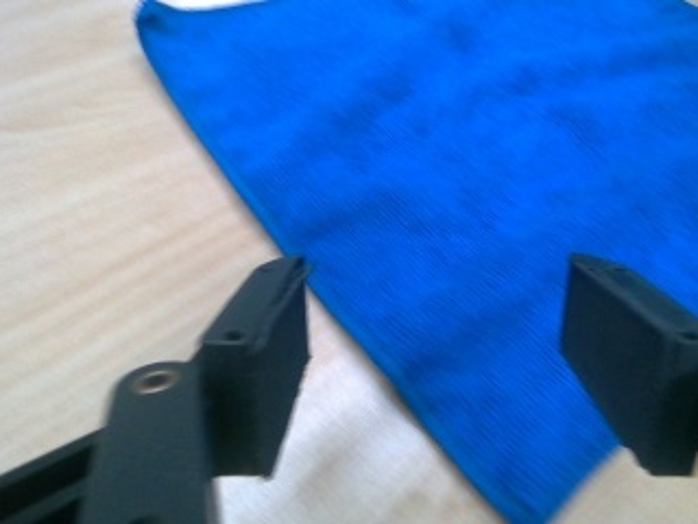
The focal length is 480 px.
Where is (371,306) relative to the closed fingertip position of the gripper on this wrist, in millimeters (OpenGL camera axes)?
(-11, -8, -51)

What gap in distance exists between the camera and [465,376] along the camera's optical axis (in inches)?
5.79

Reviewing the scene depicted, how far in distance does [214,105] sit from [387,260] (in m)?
0.118

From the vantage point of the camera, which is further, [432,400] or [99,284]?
[99,284]

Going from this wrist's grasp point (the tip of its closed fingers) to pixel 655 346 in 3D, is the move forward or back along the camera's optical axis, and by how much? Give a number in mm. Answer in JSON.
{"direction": "back", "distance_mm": 43}

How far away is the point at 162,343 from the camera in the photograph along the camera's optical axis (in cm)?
15.9

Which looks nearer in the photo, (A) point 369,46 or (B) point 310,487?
(B) point 310,487

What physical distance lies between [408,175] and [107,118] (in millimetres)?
142

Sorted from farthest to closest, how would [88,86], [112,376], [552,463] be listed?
[88,86] → [112,376] → [552,463]

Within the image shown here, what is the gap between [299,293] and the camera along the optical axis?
9.2 centimetres

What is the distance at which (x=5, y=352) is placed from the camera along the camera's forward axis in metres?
0.159

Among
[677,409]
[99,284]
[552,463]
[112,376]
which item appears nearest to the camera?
[677,409]

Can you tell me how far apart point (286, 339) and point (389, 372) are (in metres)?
0.073

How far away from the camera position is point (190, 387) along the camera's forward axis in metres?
0.066

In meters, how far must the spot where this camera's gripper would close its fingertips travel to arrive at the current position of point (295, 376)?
0.039

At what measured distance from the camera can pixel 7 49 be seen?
26.0cm

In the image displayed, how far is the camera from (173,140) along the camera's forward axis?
0.217m

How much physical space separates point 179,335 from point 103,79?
156 millimetres

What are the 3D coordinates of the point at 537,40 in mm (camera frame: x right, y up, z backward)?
(105, 123, -254)

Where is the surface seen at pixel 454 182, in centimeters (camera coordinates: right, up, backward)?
(4.4, 3.3, -19.3)

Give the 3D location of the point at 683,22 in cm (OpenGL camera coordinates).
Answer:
(20.1, 14.3, -26.6)

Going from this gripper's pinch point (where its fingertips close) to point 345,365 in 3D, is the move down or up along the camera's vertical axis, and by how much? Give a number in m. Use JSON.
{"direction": "down", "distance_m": 0.026}

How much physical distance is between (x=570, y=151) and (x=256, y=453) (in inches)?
7.40

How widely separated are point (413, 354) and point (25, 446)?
115 millimetres

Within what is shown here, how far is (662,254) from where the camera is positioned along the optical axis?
172 millimetres

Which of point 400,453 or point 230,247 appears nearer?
point 400,453

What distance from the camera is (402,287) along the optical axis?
16.7cm
